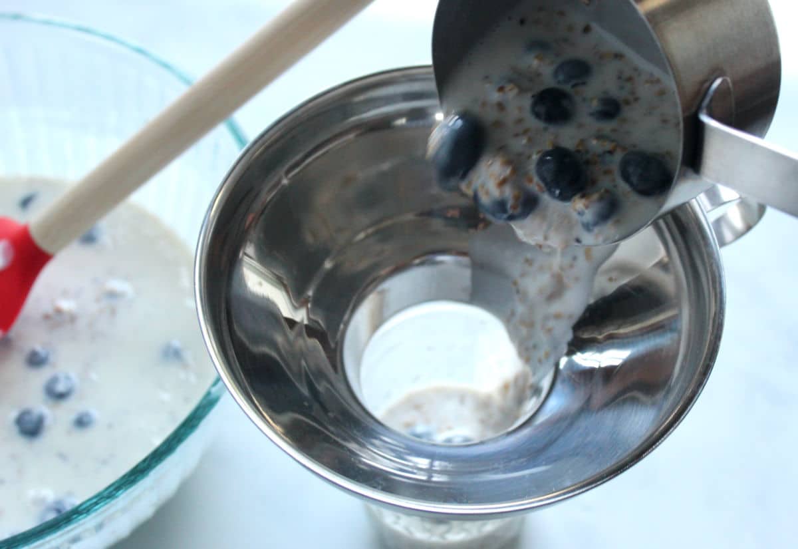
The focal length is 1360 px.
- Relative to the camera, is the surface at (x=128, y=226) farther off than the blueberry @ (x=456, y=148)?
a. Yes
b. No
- a
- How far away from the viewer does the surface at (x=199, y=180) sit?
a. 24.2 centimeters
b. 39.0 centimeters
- b
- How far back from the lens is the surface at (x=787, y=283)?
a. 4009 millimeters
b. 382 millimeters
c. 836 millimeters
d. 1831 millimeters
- b
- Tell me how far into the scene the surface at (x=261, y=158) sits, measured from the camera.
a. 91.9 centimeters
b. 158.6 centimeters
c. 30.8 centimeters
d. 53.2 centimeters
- c
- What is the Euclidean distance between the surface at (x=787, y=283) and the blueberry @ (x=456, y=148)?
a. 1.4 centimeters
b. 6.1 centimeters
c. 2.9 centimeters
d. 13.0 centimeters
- d
